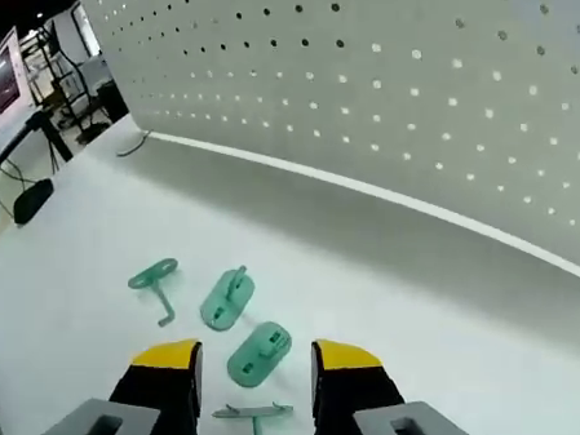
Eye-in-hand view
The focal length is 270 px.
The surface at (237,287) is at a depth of 18.4 centimeters.
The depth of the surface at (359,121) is 19.0 centimeters.
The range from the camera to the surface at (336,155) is 22.6 centimeters.
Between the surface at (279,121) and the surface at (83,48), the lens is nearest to the surface at (279,121).
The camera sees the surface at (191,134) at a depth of 31.6 centimeters.
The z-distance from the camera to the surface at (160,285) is 19.8 centimeters.
